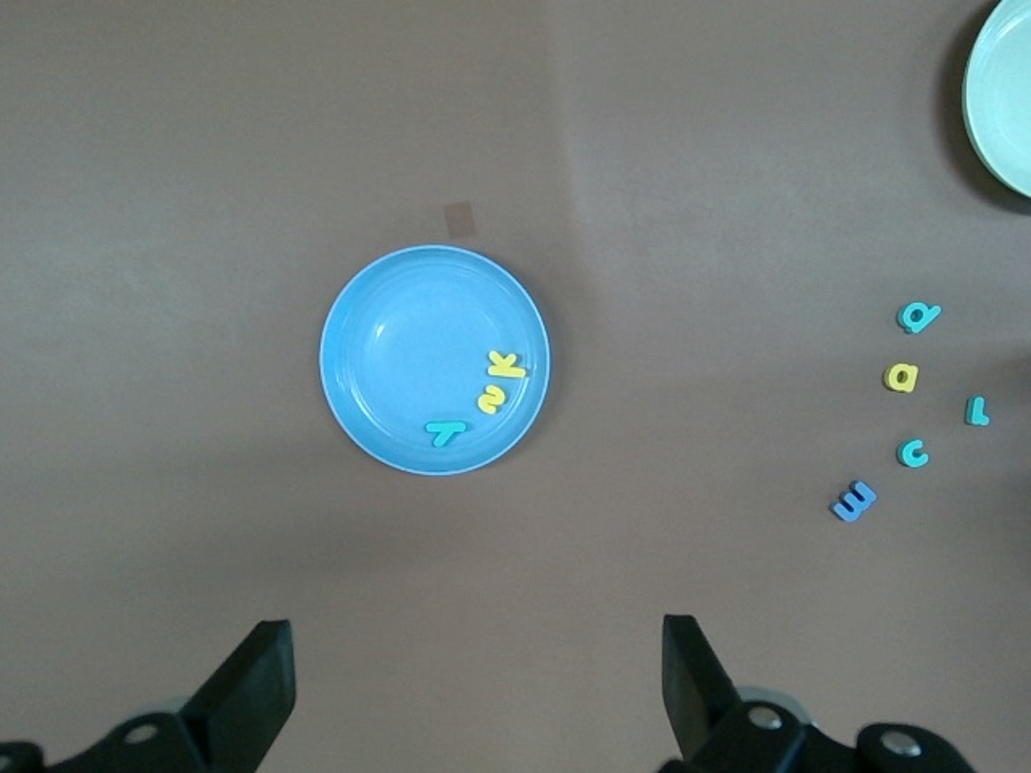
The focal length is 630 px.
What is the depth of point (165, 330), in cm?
55.6
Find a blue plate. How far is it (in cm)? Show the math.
Position in the image: (435, 358)
Endpoints: (434, 245), (434, 474)
Span in pixels = 474 - 245 = 229 px
Actual span ≈ 19.8 cm
Depth = focal length · actual span / span in pixels = 630 · 19.8 / 229 = 54.5 cm
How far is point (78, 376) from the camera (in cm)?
56.1
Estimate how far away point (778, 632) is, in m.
0.592
